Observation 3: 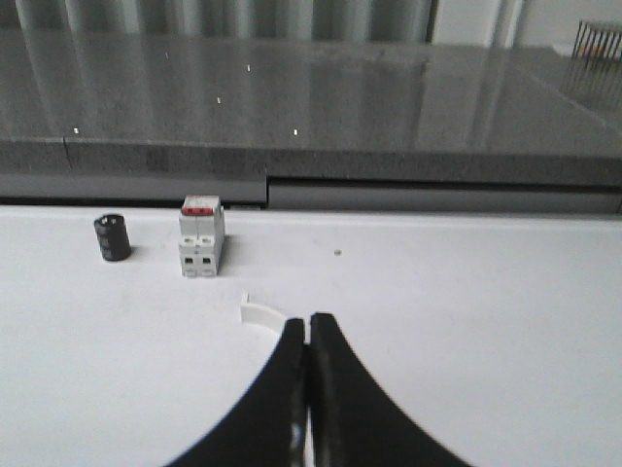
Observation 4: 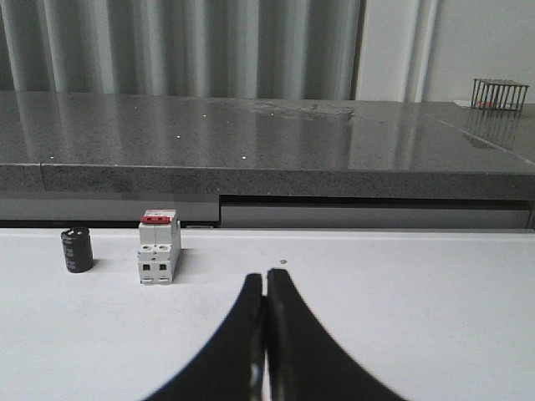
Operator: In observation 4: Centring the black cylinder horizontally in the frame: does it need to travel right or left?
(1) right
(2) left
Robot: 1
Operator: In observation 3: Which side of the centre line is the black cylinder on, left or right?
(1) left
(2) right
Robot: 1
